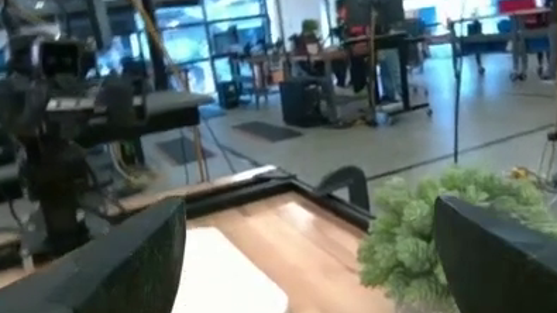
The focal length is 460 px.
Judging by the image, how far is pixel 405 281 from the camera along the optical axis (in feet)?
1.11

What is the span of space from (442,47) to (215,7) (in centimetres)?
262.0

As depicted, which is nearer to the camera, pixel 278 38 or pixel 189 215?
pixel 189 215

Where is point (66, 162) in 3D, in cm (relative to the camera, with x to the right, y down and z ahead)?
(-29.9, 0.9, 64.3)

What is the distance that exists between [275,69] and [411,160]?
91.40 inches

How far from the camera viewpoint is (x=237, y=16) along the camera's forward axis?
5.03 meters

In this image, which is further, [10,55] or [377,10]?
[377,10]

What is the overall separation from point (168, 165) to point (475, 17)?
143.86 inches

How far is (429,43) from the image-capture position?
509.6cm

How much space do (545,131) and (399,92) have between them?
1376 millimetres

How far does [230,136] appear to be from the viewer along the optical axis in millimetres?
4784

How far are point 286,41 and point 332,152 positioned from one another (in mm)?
1837

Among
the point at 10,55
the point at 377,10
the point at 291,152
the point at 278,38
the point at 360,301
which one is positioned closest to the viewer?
the point at 360,301

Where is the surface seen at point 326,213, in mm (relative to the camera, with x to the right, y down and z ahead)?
(72, 86, 697)

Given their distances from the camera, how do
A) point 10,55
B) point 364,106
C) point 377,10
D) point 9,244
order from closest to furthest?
point 10,55 → point 9,244 → point 377,10 → point 364,106

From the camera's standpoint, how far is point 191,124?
111.7cm

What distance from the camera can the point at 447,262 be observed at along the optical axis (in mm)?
101

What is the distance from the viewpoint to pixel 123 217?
744mm

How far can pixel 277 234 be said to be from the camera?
64.8cm

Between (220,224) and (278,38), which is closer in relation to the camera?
(220,224)

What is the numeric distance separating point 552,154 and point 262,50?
3.10 meters

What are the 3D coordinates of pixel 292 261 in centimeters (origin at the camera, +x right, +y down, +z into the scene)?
(1.7, 12.9, 57.0)

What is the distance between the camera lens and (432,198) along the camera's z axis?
0.35 metres
